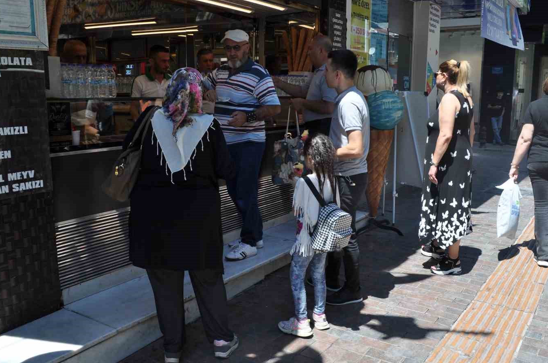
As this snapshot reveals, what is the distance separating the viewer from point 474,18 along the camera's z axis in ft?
49.6

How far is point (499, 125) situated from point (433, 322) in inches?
627

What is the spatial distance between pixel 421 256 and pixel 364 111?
2415 millimetres

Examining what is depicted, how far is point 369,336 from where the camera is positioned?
3.86 metres

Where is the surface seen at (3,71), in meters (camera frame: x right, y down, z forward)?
(-1.67, -0.68, 3.25)

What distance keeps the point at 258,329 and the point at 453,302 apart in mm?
1765

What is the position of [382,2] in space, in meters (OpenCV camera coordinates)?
(1.88, -3.12, 9.08)

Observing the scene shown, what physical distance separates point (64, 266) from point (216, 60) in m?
5.10

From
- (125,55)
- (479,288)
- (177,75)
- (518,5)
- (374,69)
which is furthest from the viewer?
(518,5)

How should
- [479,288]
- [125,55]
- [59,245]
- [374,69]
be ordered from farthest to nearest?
[125,55] > [374,69] > [479,288] > [59,245]

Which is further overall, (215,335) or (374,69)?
(374,69)

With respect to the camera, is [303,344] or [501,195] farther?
[501,195]

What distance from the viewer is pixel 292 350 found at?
3.63 metres

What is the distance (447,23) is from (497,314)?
13368 millimetres

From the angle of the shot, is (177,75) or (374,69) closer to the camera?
(177,75)

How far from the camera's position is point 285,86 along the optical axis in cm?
541

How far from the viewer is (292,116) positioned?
6462mm

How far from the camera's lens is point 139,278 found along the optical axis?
438 centimetres

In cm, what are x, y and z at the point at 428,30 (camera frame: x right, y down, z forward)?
(305, -298, 1024)

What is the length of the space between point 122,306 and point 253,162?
1.69 meters

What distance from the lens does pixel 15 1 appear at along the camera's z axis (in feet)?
10.9

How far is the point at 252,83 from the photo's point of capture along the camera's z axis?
458 centimetres

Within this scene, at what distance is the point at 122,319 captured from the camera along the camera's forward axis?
141 inches
